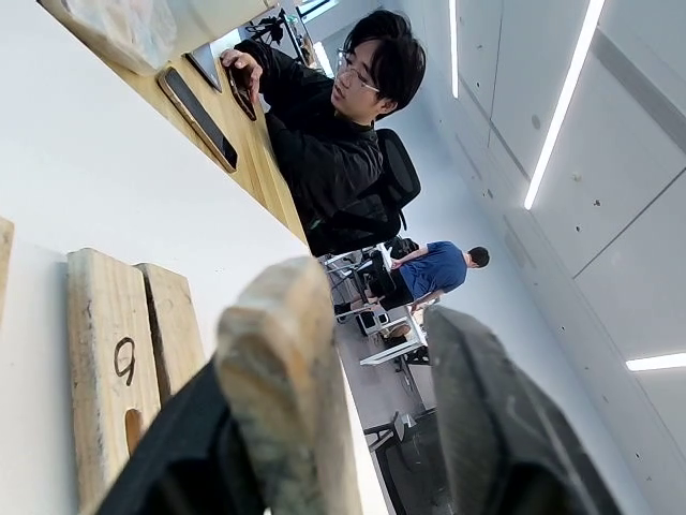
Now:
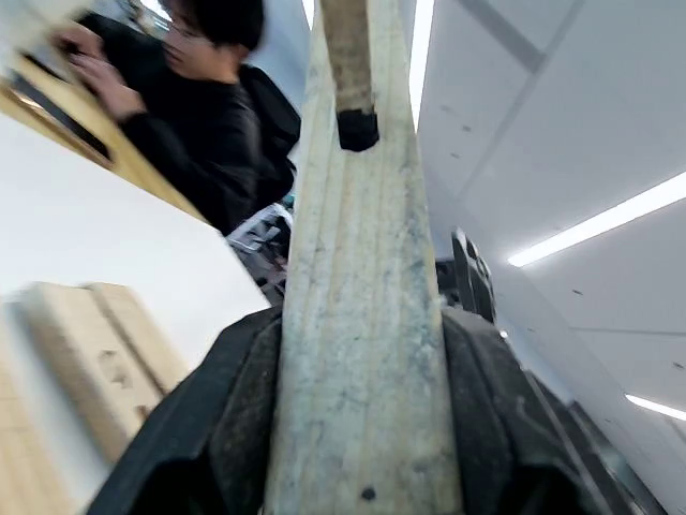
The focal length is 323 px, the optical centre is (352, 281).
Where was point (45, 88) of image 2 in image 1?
[198, 92]
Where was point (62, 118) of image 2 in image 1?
[203, 120]
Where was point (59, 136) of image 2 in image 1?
[194, 133]
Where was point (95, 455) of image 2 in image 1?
[64, 451]
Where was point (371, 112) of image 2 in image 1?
moved
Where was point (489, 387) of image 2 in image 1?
on the gripper
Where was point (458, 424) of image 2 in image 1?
on the gripper
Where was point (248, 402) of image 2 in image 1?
on the gripper
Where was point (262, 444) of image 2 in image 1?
on the gripper
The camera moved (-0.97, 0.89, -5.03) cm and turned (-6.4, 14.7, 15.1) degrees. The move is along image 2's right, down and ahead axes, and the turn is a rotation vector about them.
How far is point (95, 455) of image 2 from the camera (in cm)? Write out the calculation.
Same point in image 1: (64, 451)
Lens distortion: small
Corrected for the turn = (64, 451) rotated by (6.4, -14.7, -15.1) degrees = (-27, 543)
Parallax in x = -27 − 95 = -122 px
Pixels from centre = -27 − 352 = -379 px
Depth = (focal length × move right − pixels from centre × move ahead) / parallax = (323 × (-0.97) − (-379) × (-5.03)) / (-122) = (-313.31 − 1906.37) / (-122) = -2219.68 / (-122) = 18.2 cm
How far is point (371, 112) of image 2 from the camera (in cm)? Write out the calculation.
Same point in image 1: it moved, so can't triangulate
Depth by eye ≈ 8.8 cm
